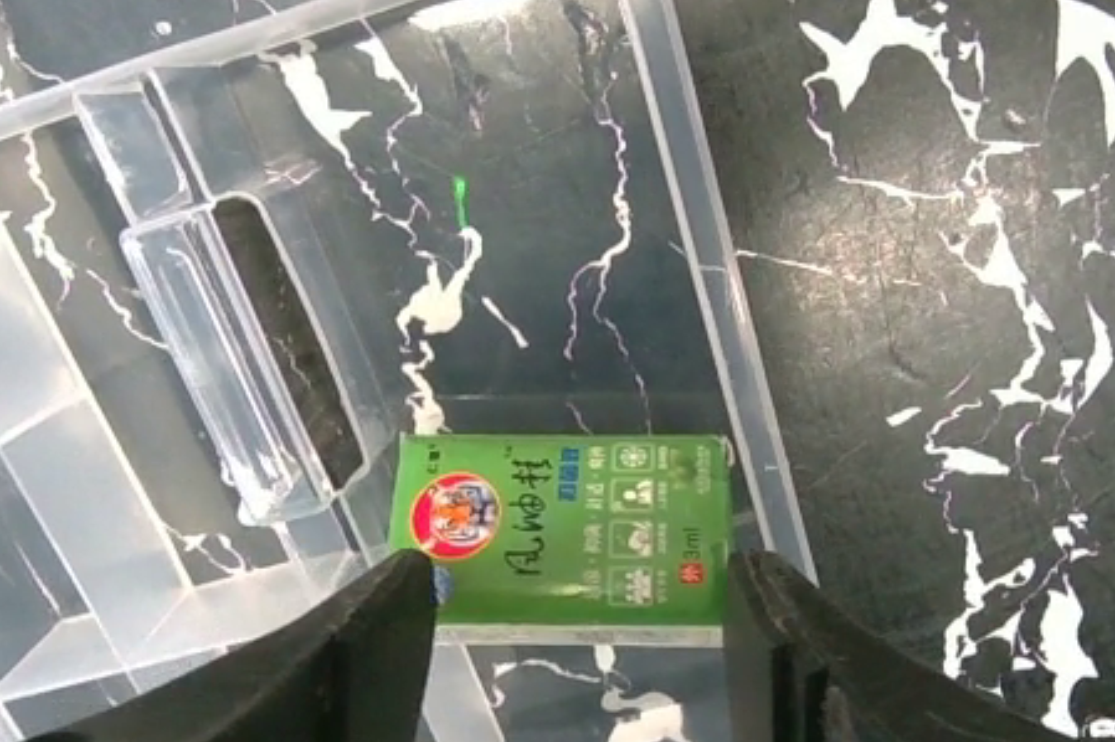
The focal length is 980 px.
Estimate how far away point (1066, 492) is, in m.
0.184
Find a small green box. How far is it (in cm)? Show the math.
Position in the image: (542, 529)
Edge pixels: (393, 531), (728, 531)
Size in the image = 728 − 393 = 335 px
True size ≈ 5.2 cm
Depth = focal length × true size ÷ size in the image = 980 × 5.2 ÷ 335 = 15.2 cm
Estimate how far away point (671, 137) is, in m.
0.160
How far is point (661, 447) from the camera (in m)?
0.157
